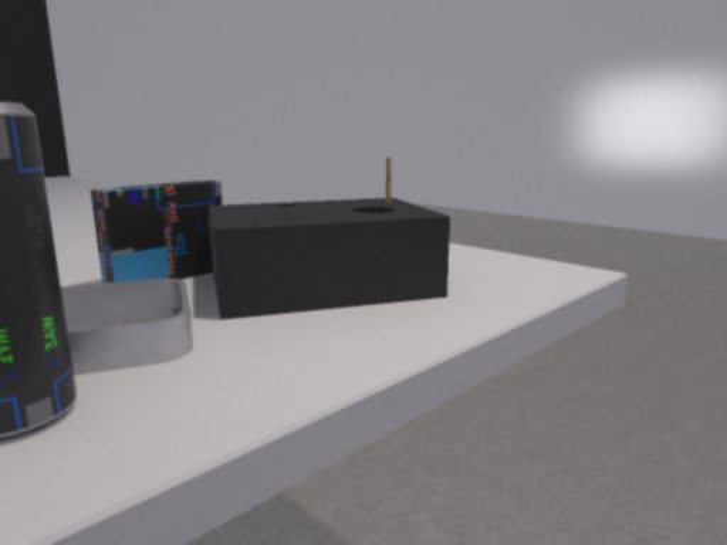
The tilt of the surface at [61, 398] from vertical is 0 deg.
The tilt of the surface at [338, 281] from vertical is 0 deg.
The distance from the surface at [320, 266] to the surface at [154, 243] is 15.4 cm.
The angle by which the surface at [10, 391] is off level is 90 deg.
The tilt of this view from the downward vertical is 75 deg.
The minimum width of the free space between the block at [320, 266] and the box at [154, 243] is 1.1 cm.
